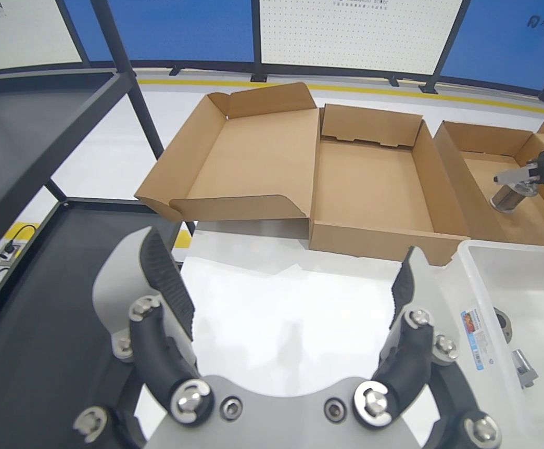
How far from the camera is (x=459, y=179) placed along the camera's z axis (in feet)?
1.402

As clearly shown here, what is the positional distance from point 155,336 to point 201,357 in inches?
9.95

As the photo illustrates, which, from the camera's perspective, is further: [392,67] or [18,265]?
[392,67]

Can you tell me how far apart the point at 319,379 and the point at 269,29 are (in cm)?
222.8

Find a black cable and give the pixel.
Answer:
(9, 248)

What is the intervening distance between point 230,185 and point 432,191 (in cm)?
34.9

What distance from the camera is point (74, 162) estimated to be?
149.1 cm

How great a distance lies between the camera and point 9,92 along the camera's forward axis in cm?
42.3

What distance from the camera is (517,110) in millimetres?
1830

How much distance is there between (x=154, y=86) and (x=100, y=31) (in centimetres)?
50.4

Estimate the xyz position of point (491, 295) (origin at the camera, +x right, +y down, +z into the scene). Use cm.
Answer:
(31.6, 10.1, 33.9)

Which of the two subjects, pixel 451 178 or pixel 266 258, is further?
pixel 451 178

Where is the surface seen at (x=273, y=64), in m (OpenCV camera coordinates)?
(0.011, -1.270, 1.995)

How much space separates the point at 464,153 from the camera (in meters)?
0.539

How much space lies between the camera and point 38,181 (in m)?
0.274

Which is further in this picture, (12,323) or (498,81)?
(498,81)

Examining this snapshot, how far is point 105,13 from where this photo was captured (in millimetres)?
364

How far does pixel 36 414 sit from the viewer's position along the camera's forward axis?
0.383 m
